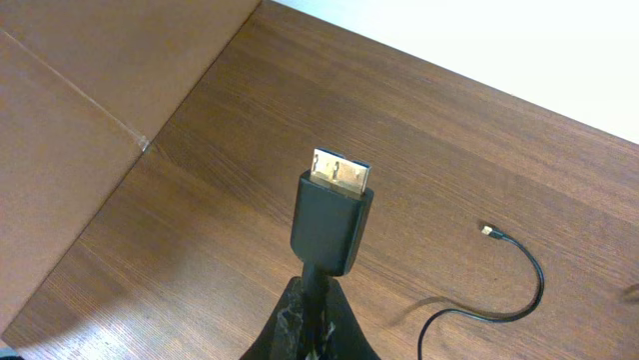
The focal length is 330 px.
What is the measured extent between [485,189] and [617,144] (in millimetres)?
252

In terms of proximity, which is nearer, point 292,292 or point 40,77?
point 292,292

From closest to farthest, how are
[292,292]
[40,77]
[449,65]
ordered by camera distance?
[292,292] < [40,77] < [449,65]

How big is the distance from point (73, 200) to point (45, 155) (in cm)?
10.2

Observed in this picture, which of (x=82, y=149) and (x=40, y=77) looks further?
(x=82, y=149)

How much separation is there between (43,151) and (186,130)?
228 mm

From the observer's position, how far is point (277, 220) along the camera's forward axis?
0.558 m

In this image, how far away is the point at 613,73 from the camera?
1.574 feet

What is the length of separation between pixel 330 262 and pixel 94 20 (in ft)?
1.716

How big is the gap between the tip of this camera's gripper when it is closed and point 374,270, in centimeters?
44.7

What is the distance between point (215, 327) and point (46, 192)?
0.327 m

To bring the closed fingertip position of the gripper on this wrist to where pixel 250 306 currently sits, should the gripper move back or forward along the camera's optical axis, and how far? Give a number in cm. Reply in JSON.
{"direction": "forward", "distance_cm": 41.9}

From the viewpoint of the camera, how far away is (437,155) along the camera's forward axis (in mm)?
579

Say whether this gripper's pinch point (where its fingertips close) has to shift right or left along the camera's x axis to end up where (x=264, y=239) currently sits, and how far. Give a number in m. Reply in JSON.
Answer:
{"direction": "left", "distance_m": 0.094}

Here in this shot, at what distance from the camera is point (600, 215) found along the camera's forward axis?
1.723ft

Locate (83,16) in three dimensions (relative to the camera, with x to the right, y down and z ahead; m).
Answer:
(-0.309, -0.214, 0.418)

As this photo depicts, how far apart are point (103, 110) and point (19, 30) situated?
14.9 centimetres

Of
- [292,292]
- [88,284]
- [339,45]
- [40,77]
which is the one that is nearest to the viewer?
[292,292]

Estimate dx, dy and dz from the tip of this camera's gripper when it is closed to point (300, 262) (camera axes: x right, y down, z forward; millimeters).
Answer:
(-32, 100, 437)

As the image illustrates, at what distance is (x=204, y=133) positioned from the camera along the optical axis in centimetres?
62.6

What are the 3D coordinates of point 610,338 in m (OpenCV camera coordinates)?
(0.421, 0.228, 0.466)

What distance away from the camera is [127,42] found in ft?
1.604

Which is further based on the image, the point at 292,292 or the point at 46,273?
the point at 46,273

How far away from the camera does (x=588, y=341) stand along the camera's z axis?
466mm

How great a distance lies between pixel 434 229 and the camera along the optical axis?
53.5 centimetres

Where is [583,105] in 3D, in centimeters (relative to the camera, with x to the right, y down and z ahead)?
(45.4, -13.0, 55.3)

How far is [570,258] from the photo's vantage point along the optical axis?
506mm
